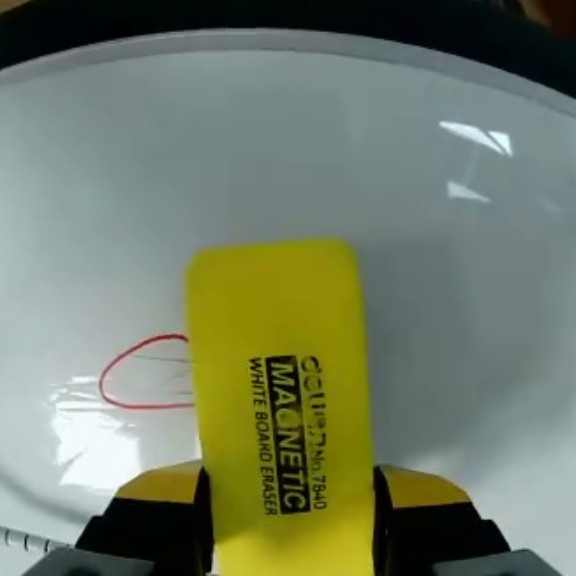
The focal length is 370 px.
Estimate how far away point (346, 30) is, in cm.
14.3
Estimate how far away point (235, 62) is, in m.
0.14
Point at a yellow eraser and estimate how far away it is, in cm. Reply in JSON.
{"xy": [273, 309], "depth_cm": 9.8}
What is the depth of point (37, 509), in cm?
12.1
